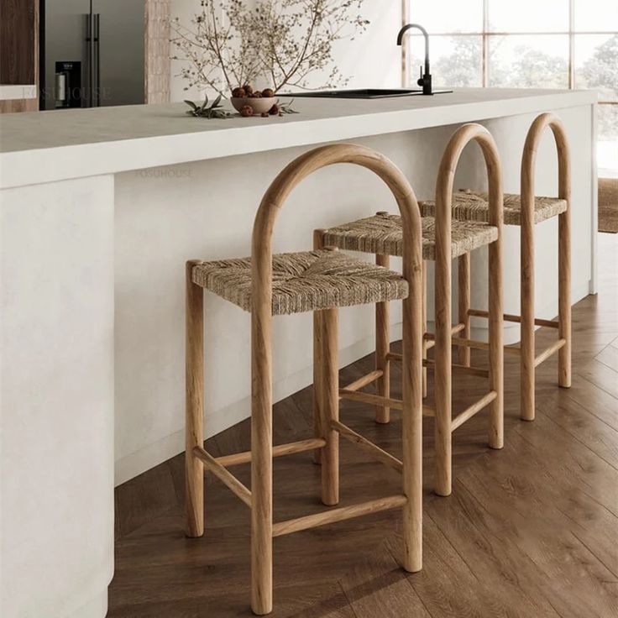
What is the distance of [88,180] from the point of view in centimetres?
191

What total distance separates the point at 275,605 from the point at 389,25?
306 inches

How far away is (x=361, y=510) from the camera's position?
7.28 ft

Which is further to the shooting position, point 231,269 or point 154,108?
point 154,108

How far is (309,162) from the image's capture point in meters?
2.02

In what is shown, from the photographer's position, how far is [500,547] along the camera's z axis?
2.41 metres

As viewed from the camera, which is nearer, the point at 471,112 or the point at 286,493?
the point at 286,493

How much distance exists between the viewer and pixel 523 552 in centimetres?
239

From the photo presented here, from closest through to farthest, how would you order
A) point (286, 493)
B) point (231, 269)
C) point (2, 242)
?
point (2, 242) < point (231, 269) < point (286, 493)

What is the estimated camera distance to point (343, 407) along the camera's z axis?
3438mm

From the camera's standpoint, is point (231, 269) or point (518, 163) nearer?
point (231, 269)

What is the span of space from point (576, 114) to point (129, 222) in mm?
2941

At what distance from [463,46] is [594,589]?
7.56 m

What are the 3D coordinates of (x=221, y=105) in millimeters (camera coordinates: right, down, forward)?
(-286, -664, 3164)

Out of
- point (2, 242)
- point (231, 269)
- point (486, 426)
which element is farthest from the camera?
point (486, 426)

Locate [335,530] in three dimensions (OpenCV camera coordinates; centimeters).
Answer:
(7, 57, 251)

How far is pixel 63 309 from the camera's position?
188 cm

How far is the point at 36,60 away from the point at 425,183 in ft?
8.55

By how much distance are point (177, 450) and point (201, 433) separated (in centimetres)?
57

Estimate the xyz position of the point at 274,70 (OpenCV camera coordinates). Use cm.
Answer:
(-27, -187, 759)

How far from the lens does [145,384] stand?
9.11ft

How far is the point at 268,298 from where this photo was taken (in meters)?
2.01

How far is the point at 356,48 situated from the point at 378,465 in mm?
6426
